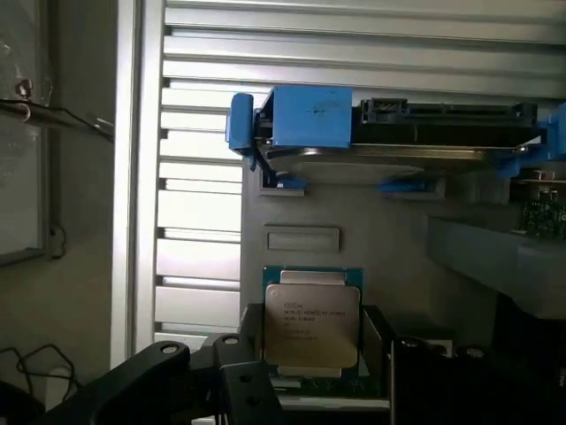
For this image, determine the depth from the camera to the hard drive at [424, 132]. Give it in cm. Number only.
11.8
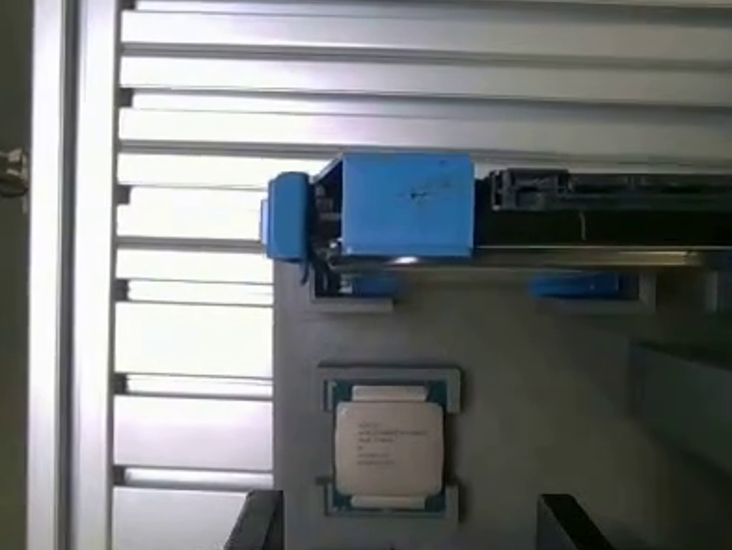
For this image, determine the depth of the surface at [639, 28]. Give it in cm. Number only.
30.4
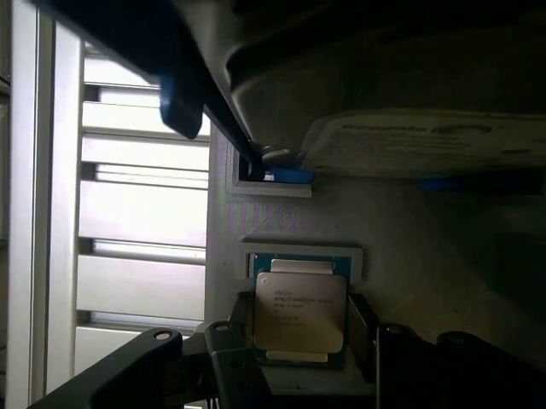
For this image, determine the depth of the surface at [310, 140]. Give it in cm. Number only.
6.7
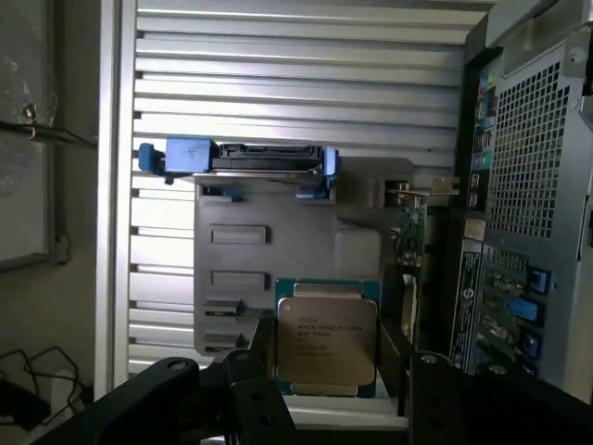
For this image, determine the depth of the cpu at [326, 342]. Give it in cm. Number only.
14.1
